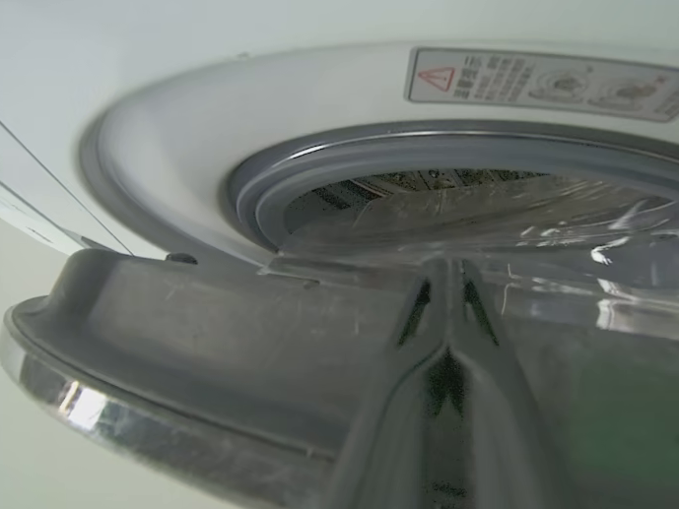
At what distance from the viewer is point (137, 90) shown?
0.15 metres

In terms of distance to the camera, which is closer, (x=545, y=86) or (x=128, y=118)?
(x=545, y=86)

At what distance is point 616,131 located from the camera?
0.462 feet

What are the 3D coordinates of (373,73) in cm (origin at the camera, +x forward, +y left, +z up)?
(13.7, -0.9, 5.1)

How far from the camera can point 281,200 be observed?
0.23 m

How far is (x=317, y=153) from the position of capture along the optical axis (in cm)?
19.1

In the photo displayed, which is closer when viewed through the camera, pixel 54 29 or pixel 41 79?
pixel 54 29

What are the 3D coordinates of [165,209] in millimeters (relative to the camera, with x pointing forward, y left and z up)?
(281, 91, 24)

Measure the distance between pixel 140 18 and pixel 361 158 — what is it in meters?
0.09

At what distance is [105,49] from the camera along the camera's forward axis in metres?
0.13

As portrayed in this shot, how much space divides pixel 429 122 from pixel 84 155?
0.463 feet

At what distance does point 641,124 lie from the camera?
13.2 cm

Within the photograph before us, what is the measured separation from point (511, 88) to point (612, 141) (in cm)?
4.7

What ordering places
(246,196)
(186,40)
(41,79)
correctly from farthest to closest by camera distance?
(246,196)
(41,79)
(186,40)

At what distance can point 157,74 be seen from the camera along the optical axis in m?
0.14

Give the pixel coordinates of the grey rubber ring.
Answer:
[524, 149]

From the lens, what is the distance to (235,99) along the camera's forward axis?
16.4cm
